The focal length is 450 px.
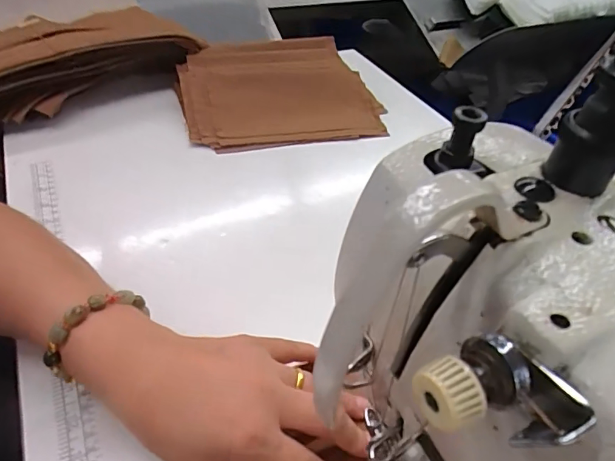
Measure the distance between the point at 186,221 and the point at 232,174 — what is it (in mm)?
94

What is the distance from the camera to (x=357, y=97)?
61.1cm

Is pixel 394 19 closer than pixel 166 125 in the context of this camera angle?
No

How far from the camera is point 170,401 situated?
0.251 meters

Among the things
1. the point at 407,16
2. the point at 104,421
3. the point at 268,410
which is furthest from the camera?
the point at 407,16

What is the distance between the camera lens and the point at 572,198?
0.132m

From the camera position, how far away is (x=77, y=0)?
0.803 meters

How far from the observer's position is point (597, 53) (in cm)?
109.6

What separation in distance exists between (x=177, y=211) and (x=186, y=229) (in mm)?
28

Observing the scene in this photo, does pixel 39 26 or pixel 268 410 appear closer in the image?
pixel 268 410

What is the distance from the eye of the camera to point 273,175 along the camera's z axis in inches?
21.54

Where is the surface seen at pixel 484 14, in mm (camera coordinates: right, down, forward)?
(396, -487, 1022)

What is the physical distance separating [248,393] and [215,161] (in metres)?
0.331

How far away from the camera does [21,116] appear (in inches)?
19.74

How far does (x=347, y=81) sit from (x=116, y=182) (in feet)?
1.087

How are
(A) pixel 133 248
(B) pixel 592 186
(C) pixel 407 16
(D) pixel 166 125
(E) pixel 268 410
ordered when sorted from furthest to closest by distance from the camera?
(C) pixel 407 16, (A) pixel 133 248, (D) pixel 166 125, (E) pixel 268 410, (B) pixel 592 186

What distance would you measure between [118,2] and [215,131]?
48.3 cm

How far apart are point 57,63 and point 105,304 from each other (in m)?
0.354

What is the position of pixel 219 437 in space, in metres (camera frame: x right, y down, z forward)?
(-0.048, 0.112, 0.243)

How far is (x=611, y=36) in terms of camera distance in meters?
1.066

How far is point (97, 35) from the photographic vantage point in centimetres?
56.9

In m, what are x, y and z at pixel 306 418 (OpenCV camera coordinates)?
(-0.001, 0.109, 0.261)
